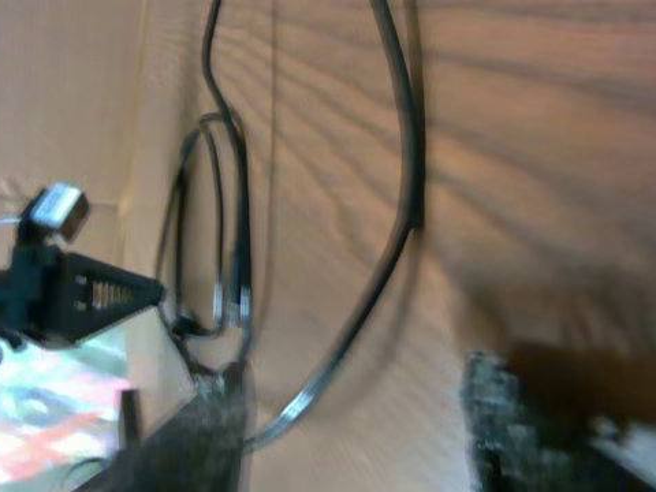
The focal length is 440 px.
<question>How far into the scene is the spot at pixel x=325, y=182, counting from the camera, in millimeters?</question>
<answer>That's 165 millimeters.</answer>
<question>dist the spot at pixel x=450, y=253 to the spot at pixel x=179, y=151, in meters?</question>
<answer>Around 0.363 meters.</answer>
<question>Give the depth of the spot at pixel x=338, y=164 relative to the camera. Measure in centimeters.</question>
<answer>15.7 centimeters, roughly.</answer>
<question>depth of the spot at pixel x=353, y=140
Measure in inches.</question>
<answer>Depth: 5.8 inches.</answer>
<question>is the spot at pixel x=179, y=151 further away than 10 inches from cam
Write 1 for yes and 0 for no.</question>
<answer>1</answer>
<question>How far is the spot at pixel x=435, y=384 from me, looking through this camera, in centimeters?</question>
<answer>The depth is 10.9 centimeters.</answer>
